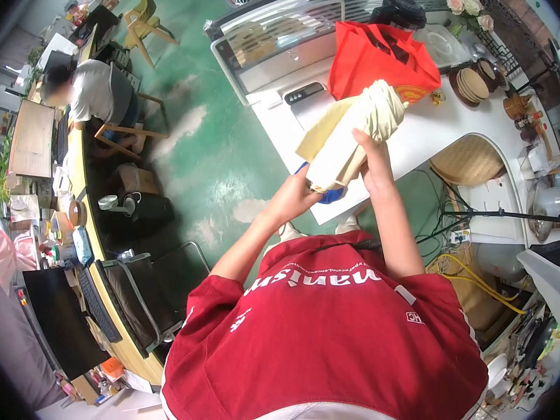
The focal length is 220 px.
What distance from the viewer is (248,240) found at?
1.217 ft

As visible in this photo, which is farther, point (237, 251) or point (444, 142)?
point (444, 142)

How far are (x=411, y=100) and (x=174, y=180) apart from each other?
147.1 centimetres

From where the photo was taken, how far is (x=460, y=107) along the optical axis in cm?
53.3

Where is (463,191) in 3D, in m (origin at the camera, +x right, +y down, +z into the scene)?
(1.167, -0.095, 0.992)

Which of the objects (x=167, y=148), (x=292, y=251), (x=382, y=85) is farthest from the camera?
(x=167, y=148)

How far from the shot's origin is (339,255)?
0.40m

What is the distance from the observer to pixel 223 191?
4.492 ft

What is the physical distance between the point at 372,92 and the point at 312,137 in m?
0.12

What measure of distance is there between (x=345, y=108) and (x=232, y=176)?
1131mm

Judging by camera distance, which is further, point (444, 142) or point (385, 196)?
point (444, 142)

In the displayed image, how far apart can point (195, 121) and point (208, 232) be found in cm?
80.0

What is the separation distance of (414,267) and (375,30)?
579 millimetres

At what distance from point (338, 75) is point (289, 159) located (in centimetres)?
28.9

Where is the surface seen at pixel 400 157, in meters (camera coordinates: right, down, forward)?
(0.378, -0.161, 0.584)

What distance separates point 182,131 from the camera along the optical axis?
1391mm

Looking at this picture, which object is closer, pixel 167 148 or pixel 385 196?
pixel 385 196

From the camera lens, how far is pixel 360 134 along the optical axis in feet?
0.96

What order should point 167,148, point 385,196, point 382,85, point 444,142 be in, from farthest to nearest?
point 167,148 > point 444,142 > point 385,196 > point 382,85

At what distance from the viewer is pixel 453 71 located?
494mm

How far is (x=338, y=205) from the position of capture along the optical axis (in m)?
0.62

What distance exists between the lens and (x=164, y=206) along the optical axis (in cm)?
133.7

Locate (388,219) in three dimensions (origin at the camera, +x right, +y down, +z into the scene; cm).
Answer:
(18.1, 1.8, 32.6)
